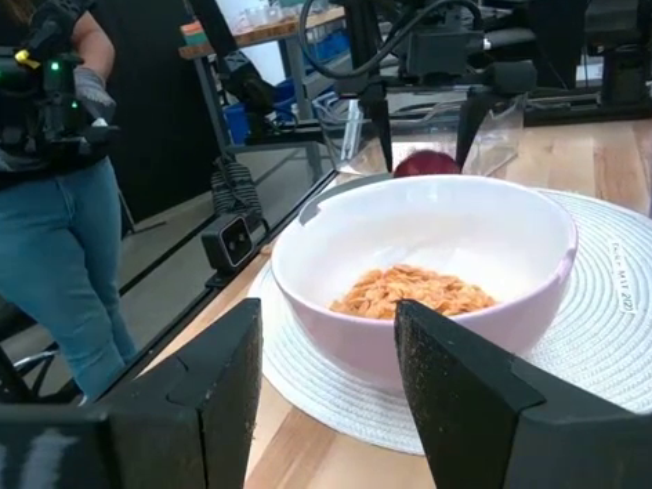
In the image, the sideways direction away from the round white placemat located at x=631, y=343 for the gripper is left.
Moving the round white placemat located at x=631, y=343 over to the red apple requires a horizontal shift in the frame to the left.
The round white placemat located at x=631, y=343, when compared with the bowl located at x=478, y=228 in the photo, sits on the right.
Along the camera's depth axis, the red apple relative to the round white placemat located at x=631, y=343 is farther.
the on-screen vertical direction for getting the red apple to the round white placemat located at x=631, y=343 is down
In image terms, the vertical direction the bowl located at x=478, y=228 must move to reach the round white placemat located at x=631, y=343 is down.
